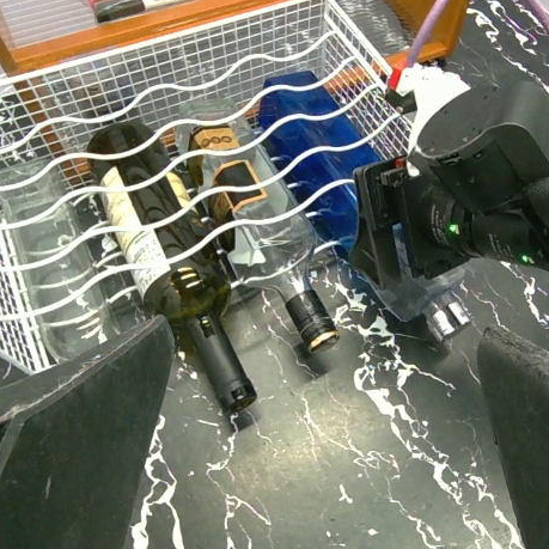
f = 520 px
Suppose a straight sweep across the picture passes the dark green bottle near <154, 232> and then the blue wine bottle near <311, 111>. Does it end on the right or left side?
Right.
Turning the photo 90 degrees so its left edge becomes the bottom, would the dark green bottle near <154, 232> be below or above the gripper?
Below.
